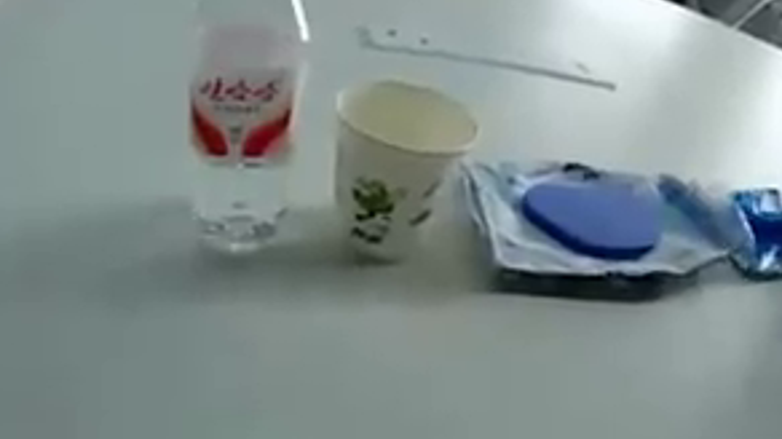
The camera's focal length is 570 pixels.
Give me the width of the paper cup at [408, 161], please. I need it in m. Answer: Just about 0.055 m.
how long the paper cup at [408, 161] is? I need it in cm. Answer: I'd put the paper cup at [408, 161] at 8.7 cm.
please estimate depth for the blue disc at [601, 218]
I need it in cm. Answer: The blue disc at [601, 218] sits about 37.5 cm away.
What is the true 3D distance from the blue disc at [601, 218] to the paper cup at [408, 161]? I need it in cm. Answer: I'd say 17.3 cm.
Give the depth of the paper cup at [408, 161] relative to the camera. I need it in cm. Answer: Somewhere near 26.3 cm.
